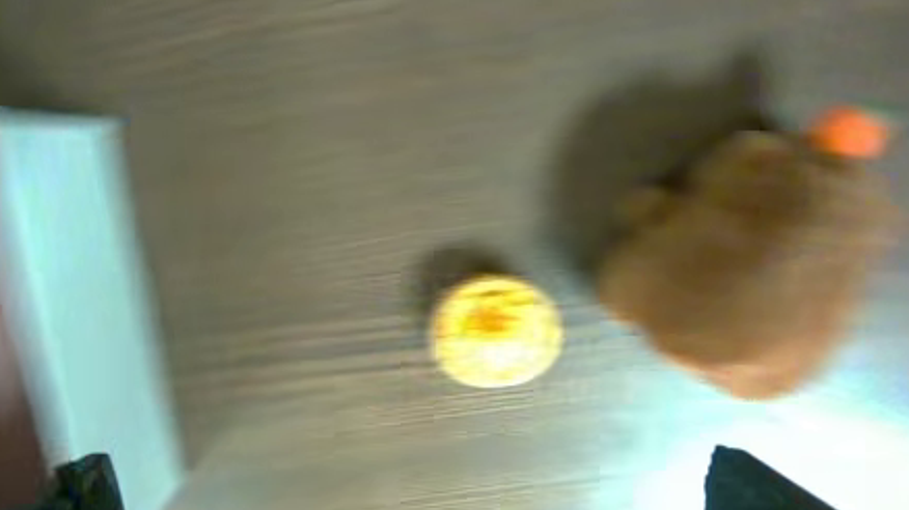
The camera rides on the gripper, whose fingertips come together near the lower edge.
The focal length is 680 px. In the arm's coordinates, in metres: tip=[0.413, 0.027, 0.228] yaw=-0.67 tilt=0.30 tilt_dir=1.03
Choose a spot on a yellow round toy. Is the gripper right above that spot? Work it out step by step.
Yellow round toy: pixel (494, 341)
Where the gripper would land: (418, 252)
Error right in the image ≈ 0.035 m
Error up in the image ≈ -0.038 m
Image right, in the arm's axes = (cos(yaw), sin(yaw)) = (cos(-0.67), sin(-0.67)) = (0.784, -0.621)
Image up, in the arm's axes = (-sin(yaw), cos(yaw)) = (0.621, 0.784)
Move = error right × image right + error up × image up = 0.035 × (0.784, -0.621) + (-0.038) × (0.621, 0.784) = (0.004, -0.052) m
New position = tip + move = (0.413, 0.027) + (0.004, -0.052) = (0.417, -0.025) m
Distance to move = √(0.004² + (-0.052)²) = 0.052 m
Lined up (within 0.02 m)? 0.052 ≥ 0.02, so no
